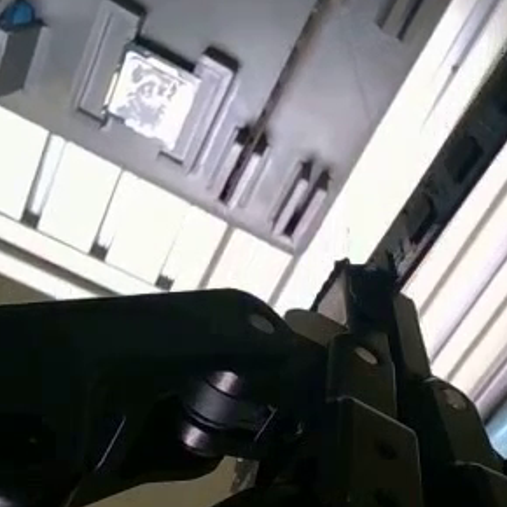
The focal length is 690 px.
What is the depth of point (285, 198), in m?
0.360
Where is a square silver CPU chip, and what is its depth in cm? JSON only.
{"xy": [152, 93], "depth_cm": 32.6}
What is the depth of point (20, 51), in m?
0.310
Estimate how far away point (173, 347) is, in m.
0.095
